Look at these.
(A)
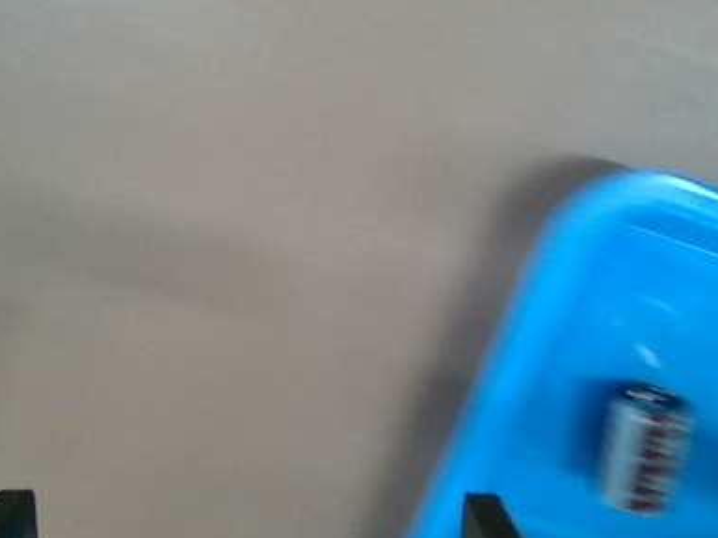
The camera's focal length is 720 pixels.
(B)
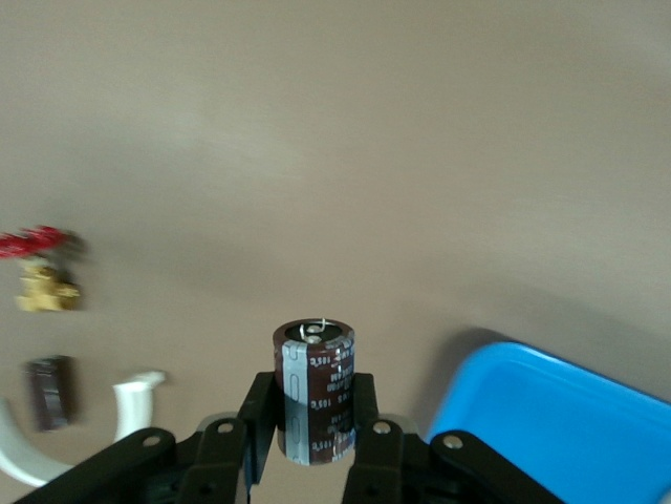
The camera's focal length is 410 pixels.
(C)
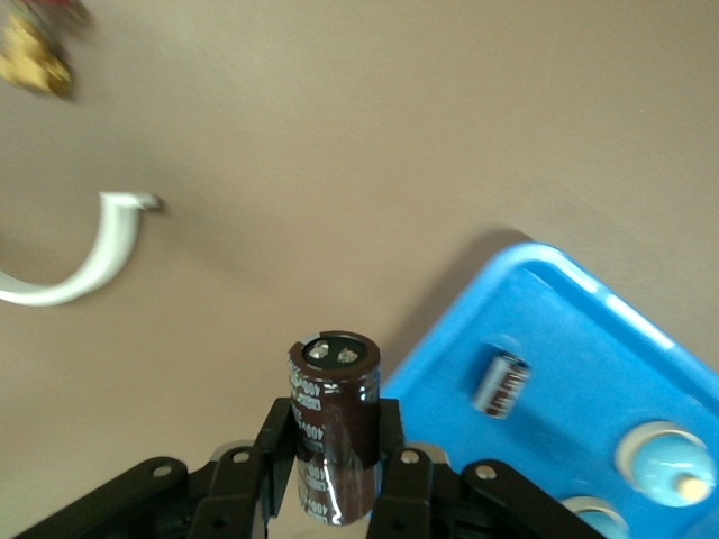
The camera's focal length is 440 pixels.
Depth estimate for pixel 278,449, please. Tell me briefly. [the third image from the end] 0.332 metres or so.
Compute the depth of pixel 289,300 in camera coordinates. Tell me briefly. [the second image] 0.347 metres from the camera.
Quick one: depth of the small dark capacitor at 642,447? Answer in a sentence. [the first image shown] It's roughly 0.294 metres from the lens.
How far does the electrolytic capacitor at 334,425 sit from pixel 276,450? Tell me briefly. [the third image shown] Best guess: 0.020 metres.
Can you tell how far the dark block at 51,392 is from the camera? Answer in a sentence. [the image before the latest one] It's about 0.361 metres away.
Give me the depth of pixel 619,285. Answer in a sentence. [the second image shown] It's roughly 0.314 metres from the lens.
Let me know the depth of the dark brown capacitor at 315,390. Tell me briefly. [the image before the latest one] Maybe 0.137 metres.
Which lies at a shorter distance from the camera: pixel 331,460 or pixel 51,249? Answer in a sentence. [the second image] That's pixel 331,460.
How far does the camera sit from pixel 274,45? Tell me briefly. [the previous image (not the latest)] Around 0.325 metres.
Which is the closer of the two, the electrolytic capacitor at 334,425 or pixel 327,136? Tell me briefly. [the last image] Looks like the electrolytic capacitor at 334,425.
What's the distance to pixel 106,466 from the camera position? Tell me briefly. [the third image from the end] Somewhere near 0.336 metres.
